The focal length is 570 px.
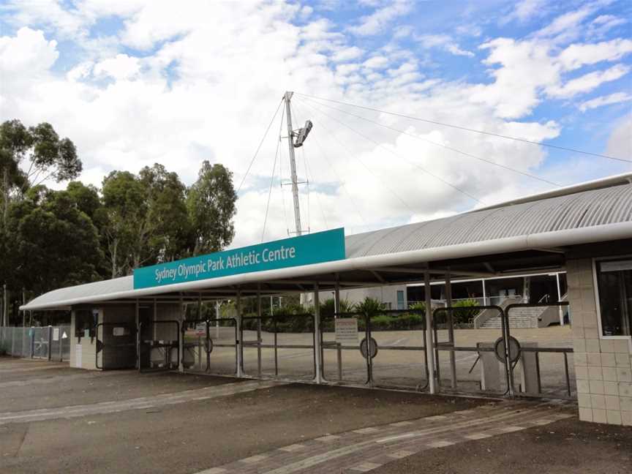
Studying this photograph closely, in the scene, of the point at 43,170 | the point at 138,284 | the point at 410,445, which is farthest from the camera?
the point at 43,170

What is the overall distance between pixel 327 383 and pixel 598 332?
691 cm

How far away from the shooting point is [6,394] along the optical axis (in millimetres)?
14195

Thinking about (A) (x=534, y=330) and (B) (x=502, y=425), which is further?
(A) (x=534, y=330)

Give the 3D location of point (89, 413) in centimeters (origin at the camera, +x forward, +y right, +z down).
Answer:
(1077, -430, 335)

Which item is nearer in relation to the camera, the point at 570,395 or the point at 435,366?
the point at 570,395

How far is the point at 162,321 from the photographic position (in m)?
17.9

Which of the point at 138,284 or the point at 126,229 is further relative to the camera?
the point at 126,229

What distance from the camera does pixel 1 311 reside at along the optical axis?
3788 cm

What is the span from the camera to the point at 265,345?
50.1ft

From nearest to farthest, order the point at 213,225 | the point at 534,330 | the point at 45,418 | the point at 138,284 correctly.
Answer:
the point at 45,418, the point at 138,284, the point at 534,330, the point at 213,225

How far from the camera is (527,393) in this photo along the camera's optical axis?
1008 cm

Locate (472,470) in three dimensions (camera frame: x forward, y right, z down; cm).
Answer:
(586, 162, 241)

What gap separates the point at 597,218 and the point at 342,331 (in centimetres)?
678

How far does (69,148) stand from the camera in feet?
121

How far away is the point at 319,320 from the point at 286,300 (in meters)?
38.0

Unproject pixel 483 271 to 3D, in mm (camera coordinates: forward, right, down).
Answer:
(12695, 3740, 777)

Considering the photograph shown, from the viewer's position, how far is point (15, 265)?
30594 millimetres

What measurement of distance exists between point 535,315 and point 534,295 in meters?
18.5

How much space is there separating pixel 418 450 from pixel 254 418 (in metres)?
3.60

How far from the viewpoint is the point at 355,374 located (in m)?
14.9

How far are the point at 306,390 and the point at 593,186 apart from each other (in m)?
14.8

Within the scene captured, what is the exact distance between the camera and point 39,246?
31.0 m
